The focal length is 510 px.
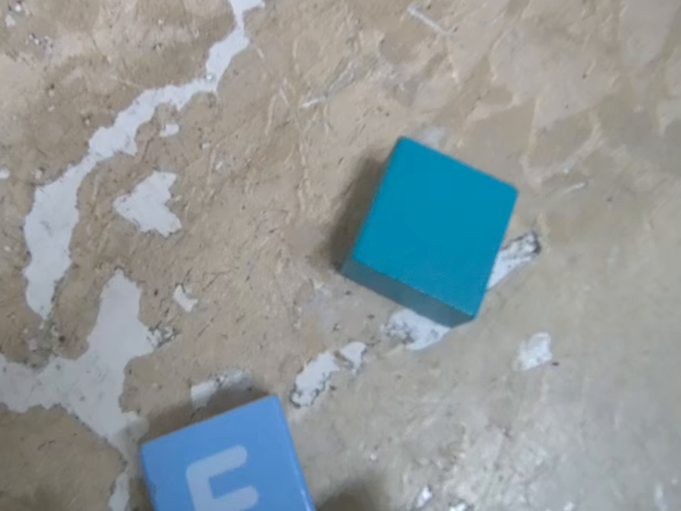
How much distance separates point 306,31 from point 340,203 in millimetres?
47

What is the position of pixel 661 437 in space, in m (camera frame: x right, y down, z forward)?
(0.071, 0.039, 0.131)

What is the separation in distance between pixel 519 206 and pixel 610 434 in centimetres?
5.3

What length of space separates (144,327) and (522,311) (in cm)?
9.0

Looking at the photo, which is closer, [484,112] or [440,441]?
[440,441]

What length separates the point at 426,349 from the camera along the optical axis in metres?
0.126

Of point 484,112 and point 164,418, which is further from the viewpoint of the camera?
point 484,112

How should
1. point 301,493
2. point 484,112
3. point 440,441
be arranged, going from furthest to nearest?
point 484,112 > point 440,441 > point 301,493

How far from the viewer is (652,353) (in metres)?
0.135

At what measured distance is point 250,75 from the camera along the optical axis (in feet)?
0.442

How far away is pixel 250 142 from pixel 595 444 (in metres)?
0.104

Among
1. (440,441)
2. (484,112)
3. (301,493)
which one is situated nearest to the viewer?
(301,493)

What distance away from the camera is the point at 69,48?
0.419 ft

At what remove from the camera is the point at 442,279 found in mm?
115

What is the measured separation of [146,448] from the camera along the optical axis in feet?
0.313

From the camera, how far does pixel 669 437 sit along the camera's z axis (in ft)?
0.430

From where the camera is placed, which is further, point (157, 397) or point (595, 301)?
point (595, 301)

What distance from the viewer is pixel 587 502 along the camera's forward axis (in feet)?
0.407

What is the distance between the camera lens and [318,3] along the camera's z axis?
143 mm

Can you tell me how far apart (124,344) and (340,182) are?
64mm

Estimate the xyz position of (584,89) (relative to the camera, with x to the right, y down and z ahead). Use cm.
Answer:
(6.3, -4.1, 15.0)

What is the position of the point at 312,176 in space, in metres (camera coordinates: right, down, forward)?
(-0.008, -0.019, 0.131)

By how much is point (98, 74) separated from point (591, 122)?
0.427ft
